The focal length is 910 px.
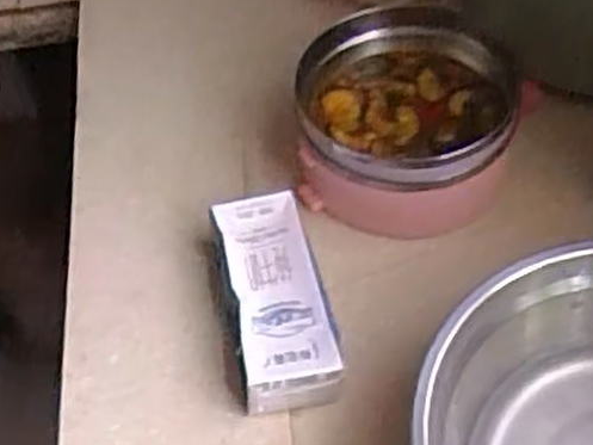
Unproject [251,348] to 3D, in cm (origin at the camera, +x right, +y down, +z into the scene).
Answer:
(-2.5, 7.1, 51.2)

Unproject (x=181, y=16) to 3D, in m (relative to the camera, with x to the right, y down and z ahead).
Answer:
(-0.095, -0.171, 0.748)

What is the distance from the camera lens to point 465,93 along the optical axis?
602 millimetres

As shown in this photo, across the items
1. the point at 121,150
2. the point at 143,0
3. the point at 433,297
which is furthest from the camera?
the point at 143,0

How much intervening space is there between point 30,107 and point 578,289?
73.2cm

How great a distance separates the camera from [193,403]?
0.528 metres

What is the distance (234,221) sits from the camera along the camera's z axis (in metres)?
0.570

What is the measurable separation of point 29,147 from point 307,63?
0.586 metres

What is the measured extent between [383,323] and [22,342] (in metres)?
0.786

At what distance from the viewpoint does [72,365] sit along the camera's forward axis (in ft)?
1.782

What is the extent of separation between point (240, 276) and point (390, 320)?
9.7 centimetres

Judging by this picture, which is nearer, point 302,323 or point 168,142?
point 302,323

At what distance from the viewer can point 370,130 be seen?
1.919 ft

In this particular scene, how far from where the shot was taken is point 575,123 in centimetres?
63.9

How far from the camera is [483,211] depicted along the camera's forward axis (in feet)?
1.959

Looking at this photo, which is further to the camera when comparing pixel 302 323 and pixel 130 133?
pixel 130 133

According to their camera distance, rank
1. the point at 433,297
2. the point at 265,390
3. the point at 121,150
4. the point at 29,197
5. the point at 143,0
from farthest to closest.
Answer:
the point at 29,197, the point at 143,0, the point at 121,150, the point at 433,297, the point at 265,390

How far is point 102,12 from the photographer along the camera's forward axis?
760 mm

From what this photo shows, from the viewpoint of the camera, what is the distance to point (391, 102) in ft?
2.006

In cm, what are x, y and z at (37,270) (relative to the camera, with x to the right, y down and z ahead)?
(-33.7, 6.2, 118.3)

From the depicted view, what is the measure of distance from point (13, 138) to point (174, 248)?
55.1 cm

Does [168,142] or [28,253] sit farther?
[28,253]
